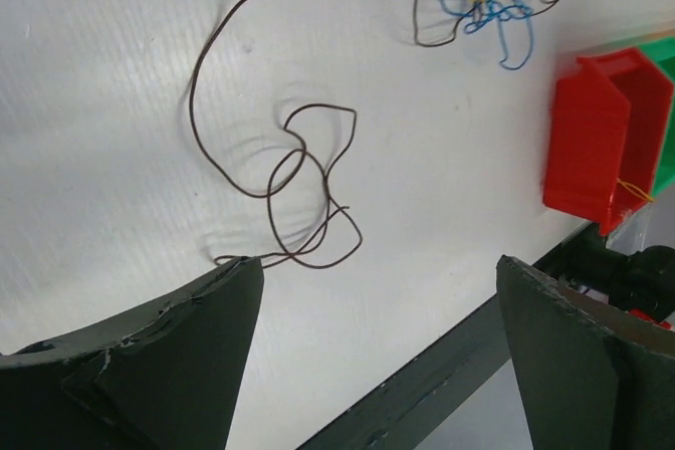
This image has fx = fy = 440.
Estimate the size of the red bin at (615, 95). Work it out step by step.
Actual size ≈ 18.6 cm
Edge pixels: (586, 218), (623, 51)
Size in pixels = √((623 − 586)² + (218 − 51)²) = 171 px
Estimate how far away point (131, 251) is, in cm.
22.5
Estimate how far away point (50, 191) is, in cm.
19.4
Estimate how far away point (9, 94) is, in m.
0.18
